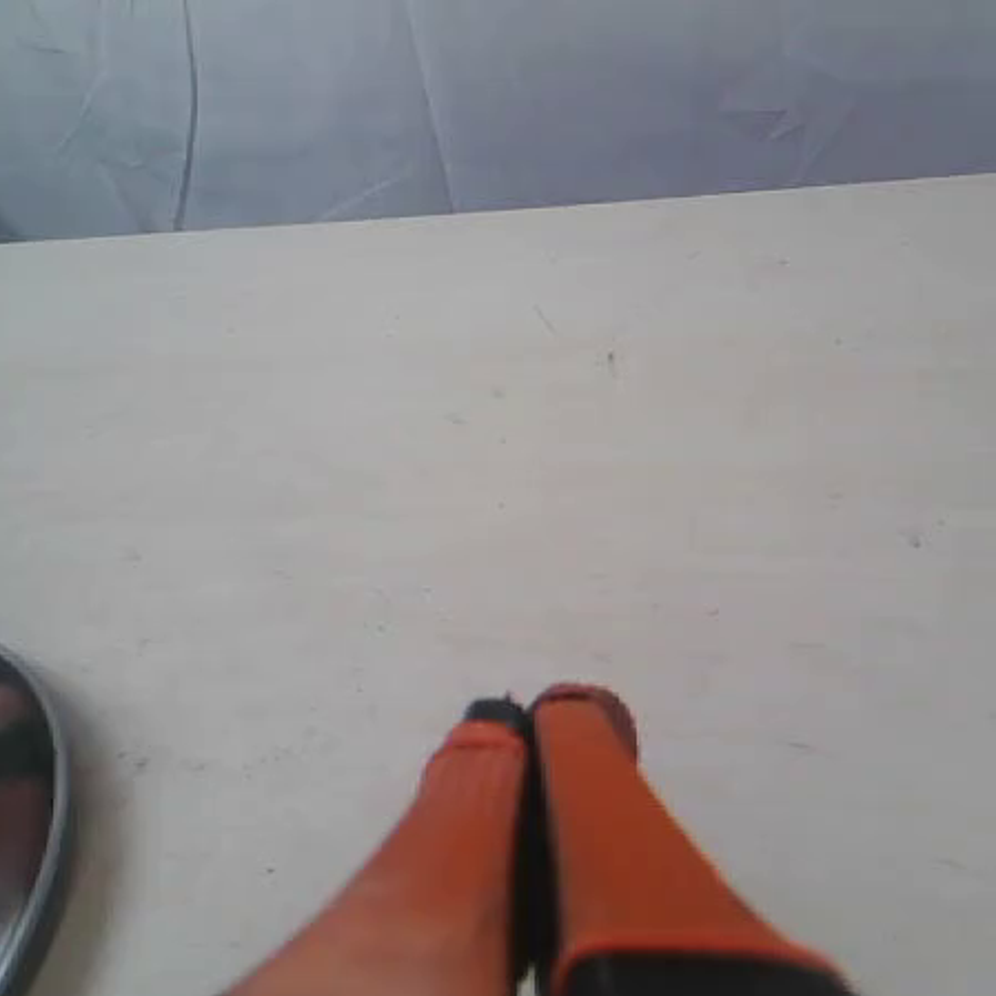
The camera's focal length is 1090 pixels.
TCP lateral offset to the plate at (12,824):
left: 17.1 cm
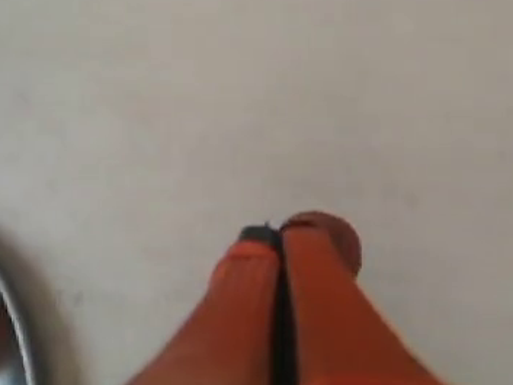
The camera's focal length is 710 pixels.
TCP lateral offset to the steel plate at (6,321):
left: 13.1 cm
